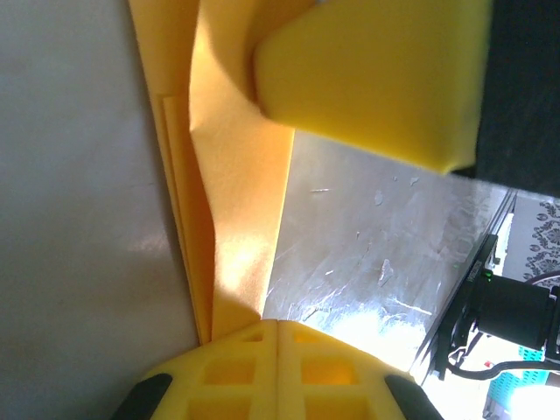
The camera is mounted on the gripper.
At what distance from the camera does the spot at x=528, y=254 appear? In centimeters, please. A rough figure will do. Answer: 60cm
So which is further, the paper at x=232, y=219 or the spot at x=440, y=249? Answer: the spot at x=440, y=249
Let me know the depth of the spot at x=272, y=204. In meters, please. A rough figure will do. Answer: 0.08m
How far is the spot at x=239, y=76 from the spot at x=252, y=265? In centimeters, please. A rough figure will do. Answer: 4cm
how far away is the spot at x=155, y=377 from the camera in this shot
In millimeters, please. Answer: 63mm
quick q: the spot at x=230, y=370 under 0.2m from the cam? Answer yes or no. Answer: yes
